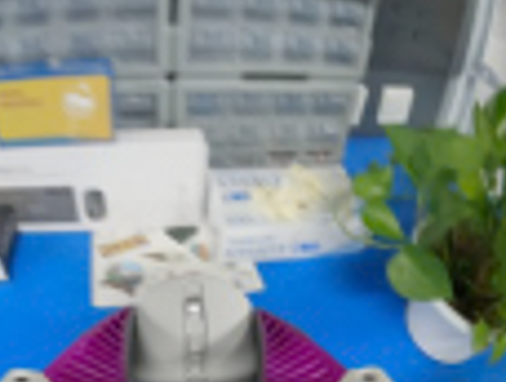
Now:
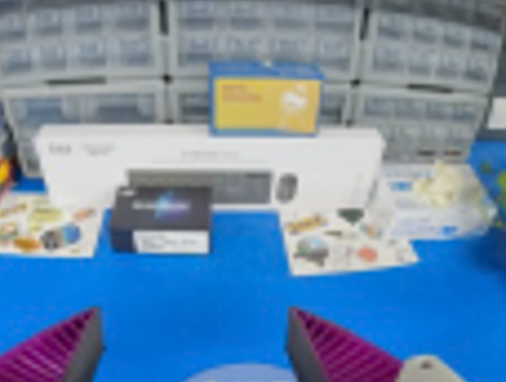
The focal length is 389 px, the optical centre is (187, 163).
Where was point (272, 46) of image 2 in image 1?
[62, 42]
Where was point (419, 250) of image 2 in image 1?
[265, 274]
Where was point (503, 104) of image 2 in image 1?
[396, 94]
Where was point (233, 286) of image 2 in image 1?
[26, 317]
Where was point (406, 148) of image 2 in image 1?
[253, 151]
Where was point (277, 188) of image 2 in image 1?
[84, 205]
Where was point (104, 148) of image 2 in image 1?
out of view
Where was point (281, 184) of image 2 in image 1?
[88, 199]
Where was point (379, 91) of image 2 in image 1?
[203, 84]
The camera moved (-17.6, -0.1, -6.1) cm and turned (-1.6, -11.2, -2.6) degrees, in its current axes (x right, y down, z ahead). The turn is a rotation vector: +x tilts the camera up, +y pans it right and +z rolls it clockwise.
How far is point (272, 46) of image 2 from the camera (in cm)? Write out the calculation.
Match in image 1: (62, 42)
Lens distortion: too large to triangulate
Depth ≈ 52.6 cm
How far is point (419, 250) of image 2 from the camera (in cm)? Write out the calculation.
Match in image 1: (265, 274)
Lens distortion: too large to triangulate
Depth ≈ 51.7 cm
